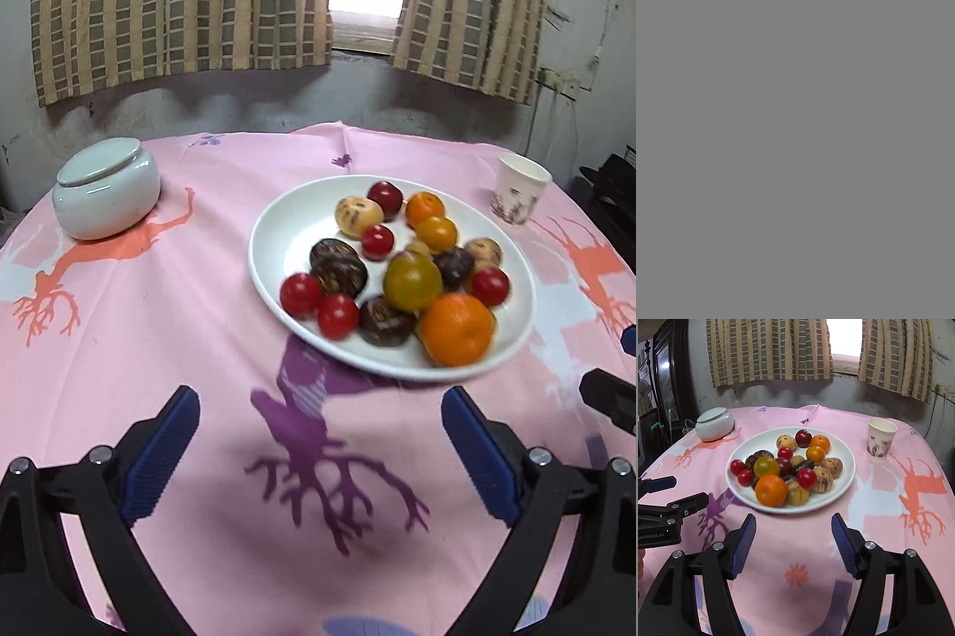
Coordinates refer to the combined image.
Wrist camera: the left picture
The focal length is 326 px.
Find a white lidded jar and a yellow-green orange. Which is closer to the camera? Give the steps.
White lidded jar: pixel (106, 195), depth ≈ 27.2 cm
Yellow-green orange: pixel (410, 278), depth ≈ 19.5 cm
Compare the depths: 19.5 < 27.2
Closer: yellow-green orange
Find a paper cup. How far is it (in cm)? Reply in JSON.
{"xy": [520, 188], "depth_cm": 31.3}
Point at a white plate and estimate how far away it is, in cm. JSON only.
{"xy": [278, 215], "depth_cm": 29.7}
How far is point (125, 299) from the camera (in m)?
0.245
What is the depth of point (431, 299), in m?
0.198
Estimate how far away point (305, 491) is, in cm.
16.0
